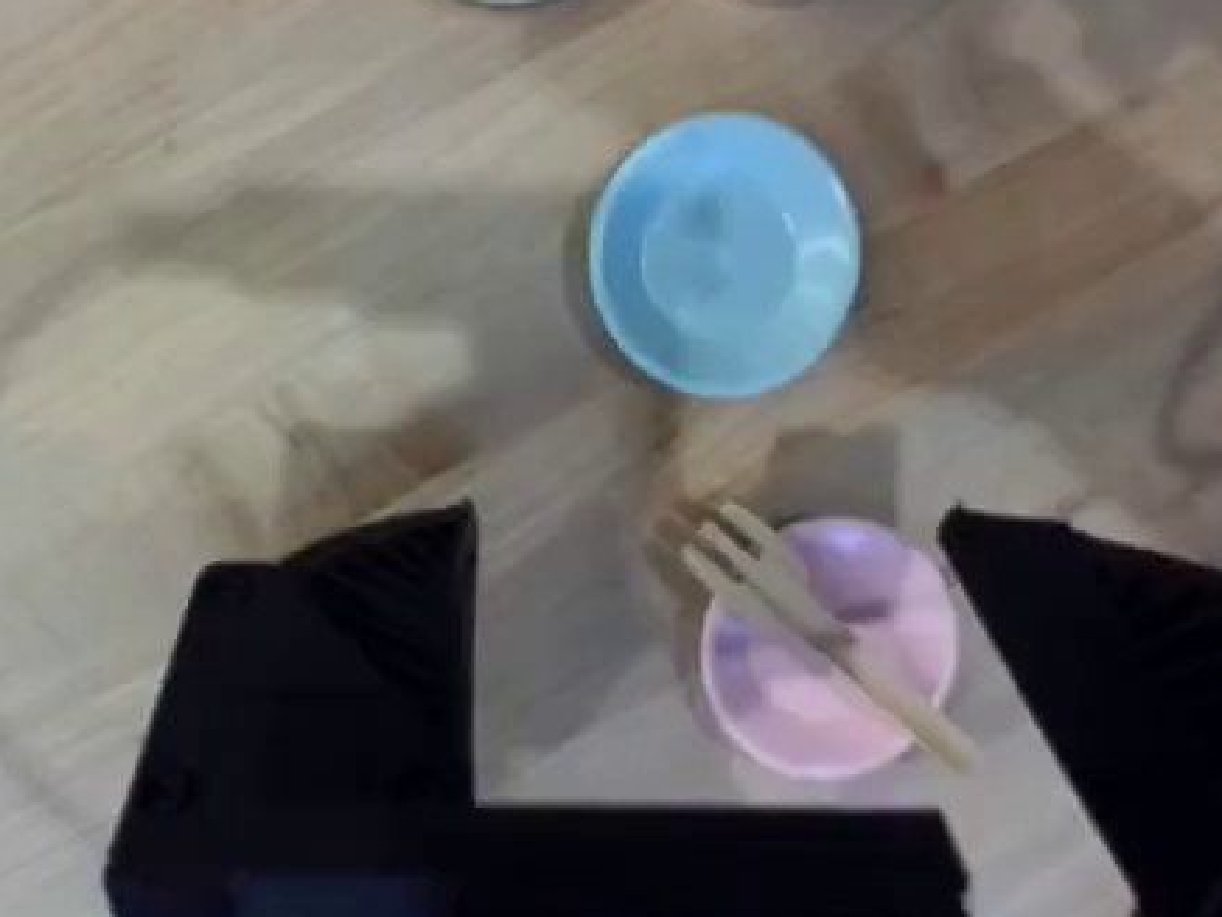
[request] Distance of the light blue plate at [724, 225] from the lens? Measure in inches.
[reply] 11.8in
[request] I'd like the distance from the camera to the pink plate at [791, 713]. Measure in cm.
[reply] 31.4cm
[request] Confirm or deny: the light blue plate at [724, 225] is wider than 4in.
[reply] no
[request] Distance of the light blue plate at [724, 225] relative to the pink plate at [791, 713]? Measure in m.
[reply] 0.149m
